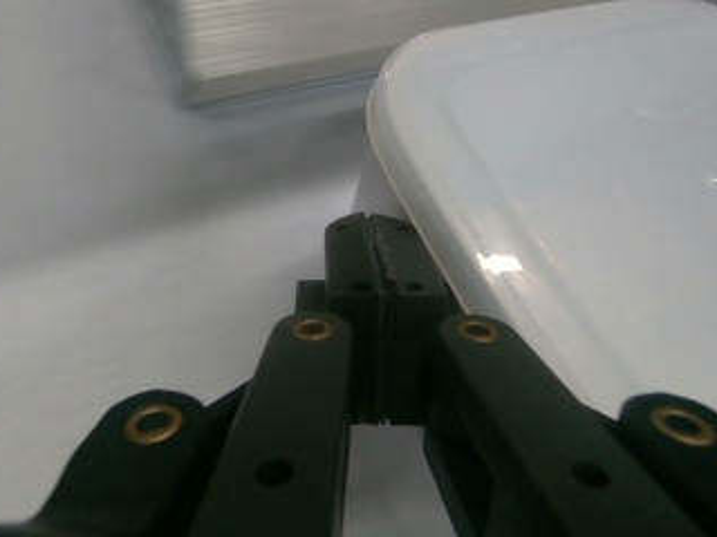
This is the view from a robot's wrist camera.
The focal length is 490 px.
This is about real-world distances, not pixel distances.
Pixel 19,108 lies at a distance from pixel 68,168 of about 3.1cm.
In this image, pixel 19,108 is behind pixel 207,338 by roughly 2.4cm.
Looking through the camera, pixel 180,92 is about 16.8cm away.
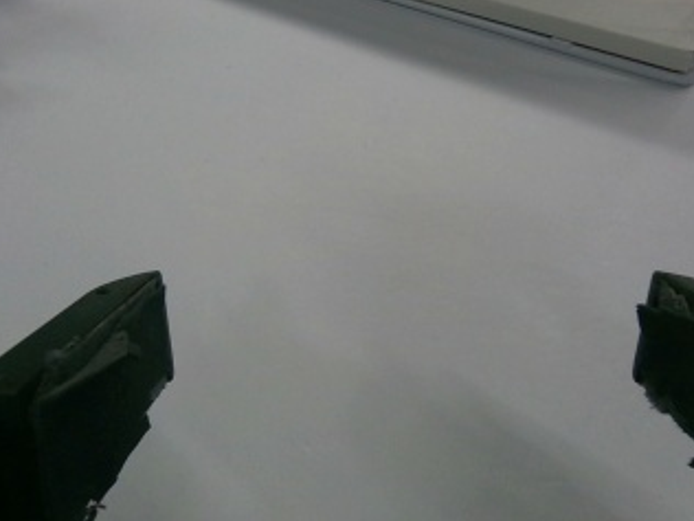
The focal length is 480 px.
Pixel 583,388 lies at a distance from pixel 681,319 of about 6.8cm.
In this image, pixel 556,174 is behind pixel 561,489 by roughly 6.2cm.
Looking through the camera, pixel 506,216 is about 17.4cm away.
